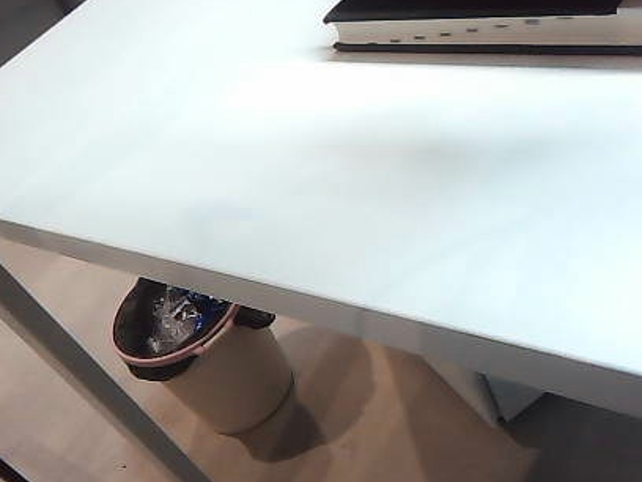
Distance from pixel (523, 65) to pixel (279, 54)? Report lengths in m.
Best guess: 0.20m.
How far into the scene is pixel (279, 54), counting from the camera? Report lengths in m.
Approximately 0.50m.
ok so pixel (345, 345) and pixel (587, 427), which one is further away from the camera in this shot
Pixel (345, 345).
Pixel (150, 188) is how far from the camera? Report lengths in m.
Close to 0.43m.
How far does pixel (367, 432) lie from the point of view of this shot? Report lengths in m.
Around 1.18m.
What distance is pixel (479, 248) from the camera at? Report lengths in m.
0.28m or so.
If you measured straight from pixel (479, 248) to pixel (367, 432) with a ruler, what would you get? Report lengths in m.
About 0.95m, straight-line.
what is distance of pixel (523, 65) to the camera
Report lengths in m.
0.37m.
